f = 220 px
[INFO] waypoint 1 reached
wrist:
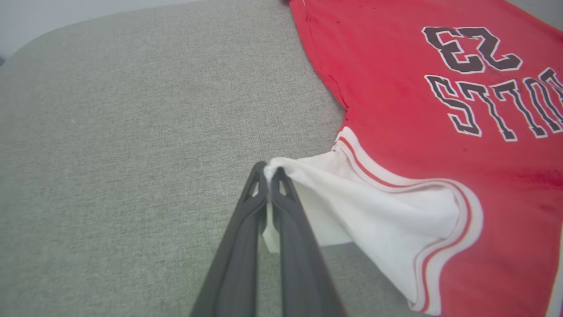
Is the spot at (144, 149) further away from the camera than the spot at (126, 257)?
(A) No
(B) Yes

(B)

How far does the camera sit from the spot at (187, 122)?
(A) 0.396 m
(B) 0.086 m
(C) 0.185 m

(C)

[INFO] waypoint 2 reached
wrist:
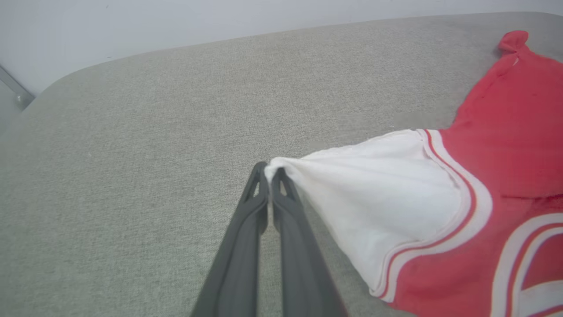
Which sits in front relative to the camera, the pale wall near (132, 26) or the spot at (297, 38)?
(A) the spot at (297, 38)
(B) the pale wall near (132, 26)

(A)

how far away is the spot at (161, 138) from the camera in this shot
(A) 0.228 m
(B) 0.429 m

(A)

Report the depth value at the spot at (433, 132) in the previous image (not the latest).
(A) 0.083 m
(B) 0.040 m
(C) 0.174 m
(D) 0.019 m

(C)

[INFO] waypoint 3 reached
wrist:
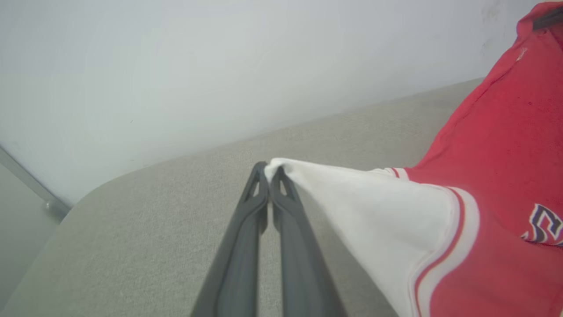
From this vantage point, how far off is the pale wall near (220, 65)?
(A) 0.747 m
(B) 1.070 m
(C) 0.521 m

(C)

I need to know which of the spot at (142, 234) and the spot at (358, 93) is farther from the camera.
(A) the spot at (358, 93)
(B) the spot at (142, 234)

(A)

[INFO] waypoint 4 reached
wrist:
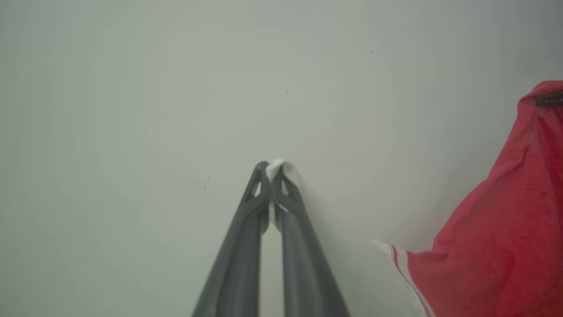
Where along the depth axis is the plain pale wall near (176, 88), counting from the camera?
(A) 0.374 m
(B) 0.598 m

(A)

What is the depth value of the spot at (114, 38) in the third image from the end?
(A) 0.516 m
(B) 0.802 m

(A)

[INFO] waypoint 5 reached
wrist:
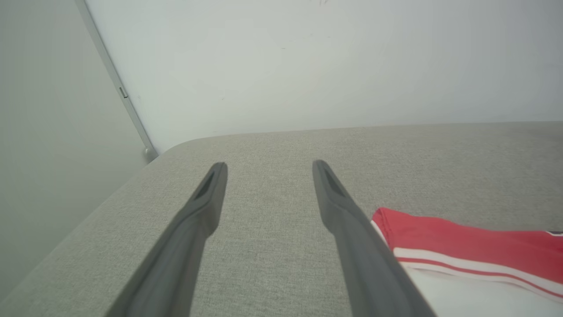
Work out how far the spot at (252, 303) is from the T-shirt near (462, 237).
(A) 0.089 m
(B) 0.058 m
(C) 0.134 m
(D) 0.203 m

(D)

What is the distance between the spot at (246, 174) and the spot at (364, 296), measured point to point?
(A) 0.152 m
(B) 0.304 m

(B)

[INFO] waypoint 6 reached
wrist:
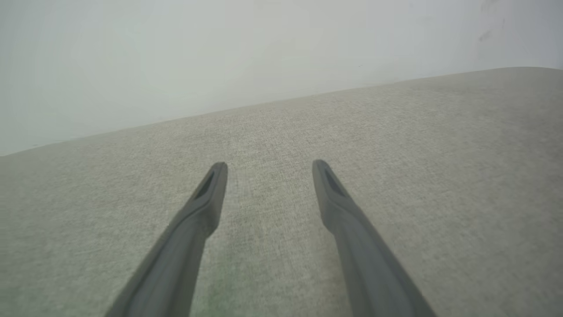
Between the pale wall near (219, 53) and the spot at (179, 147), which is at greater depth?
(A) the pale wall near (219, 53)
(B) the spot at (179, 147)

(A)

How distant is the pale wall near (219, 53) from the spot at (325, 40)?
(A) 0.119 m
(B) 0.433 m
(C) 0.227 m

(C)

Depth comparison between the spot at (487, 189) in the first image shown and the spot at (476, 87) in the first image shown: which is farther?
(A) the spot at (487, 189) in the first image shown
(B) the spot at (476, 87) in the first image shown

(B)

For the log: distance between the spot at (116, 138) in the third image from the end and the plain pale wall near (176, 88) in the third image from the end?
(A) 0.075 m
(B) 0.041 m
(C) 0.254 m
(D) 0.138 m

(D)

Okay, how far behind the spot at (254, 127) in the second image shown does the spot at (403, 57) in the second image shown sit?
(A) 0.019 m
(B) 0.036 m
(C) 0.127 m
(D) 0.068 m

(D)

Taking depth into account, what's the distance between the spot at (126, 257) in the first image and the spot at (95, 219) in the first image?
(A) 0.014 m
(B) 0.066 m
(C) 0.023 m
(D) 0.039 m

(D)

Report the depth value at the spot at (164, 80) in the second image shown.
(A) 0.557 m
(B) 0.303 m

(B)

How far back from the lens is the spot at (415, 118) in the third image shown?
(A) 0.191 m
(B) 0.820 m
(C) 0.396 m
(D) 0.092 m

(C)

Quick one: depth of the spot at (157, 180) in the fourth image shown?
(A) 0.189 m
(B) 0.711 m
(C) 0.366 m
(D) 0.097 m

(C)

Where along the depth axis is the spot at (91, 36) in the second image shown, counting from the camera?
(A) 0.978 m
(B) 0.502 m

(B)

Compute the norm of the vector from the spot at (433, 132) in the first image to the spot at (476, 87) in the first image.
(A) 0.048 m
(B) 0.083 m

(B)

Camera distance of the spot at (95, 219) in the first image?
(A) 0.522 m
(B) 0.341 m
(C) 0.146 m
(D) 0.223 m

(C)

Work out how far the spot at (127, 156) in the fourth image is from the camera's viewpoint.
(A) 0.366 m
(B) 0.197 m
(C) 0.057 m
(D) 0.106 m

(A)

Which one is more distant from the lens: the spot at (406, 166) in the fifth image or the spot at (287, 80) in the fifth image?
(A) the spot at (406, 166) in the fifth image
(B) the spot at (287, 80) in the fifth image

(B)

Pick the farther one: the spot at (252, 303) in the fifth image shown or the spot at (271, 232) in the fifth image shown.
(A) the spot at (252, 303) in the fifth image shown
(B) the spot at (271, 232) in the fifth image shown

(B)

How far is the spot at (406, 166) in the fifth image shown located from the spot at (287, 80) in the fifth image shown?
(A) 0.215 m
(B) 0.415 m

(B)

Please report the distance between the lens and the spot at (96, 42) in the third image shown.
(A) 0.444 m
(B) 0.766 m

(A)

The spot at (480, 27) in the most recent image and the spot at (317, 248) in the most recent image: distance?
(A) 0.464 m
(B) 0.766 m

(B)

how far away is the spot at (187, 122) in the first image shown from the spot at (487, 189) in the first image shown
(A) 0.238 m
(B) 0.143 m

(A)

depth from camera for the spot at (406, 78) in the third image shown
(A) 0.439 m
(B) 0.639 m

(B)

